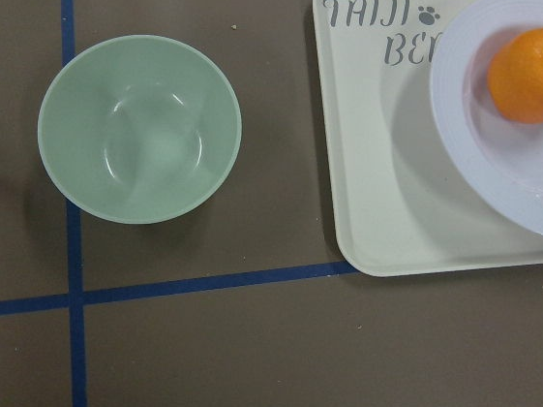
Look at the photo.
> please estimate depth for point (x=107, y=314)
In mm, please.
Point (x=107, y=314) sits about 334 mm away.
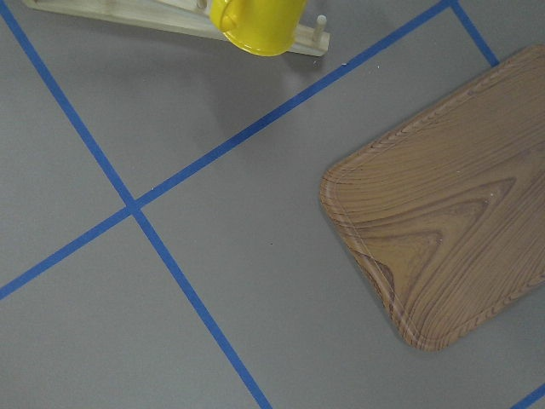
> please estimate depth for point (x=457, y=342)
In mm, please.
Point (x=457, y=342) sits about 401 mm away.
